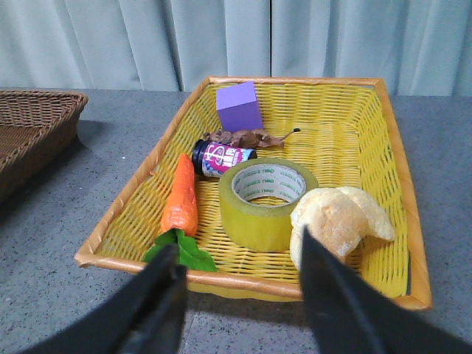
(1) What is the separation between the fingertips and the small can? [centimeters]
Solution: 36.1 cm
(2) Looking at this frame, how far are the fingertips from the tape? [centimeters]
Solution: 25.2 cm
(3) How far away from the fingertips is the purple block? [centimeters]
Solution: 42.8 cm
